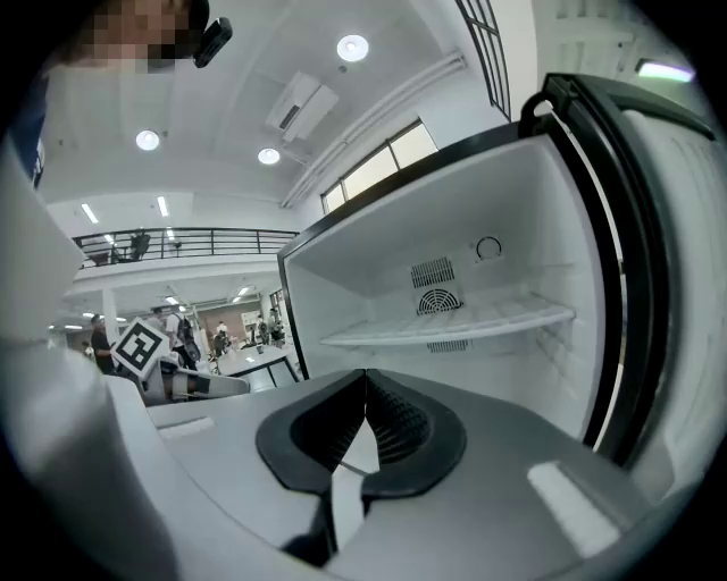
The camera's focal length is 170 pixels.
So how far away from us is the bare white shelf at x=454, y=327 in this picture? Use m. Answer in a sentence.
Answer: The estimated depth of the bare white shelf at x=454, y=327 from the camera is 0.2 m.
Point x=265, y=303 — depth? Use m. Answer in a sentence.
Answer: Relative to the camera, point x=265, y=303 sits at a depth of 5.3 m.
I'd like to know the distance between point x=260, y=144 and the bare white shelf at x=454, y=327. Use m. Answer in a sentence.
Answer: The straight-line distance between point x=260, y=144 and the bare white shelf at x=454, y=327 is 5.1 m.
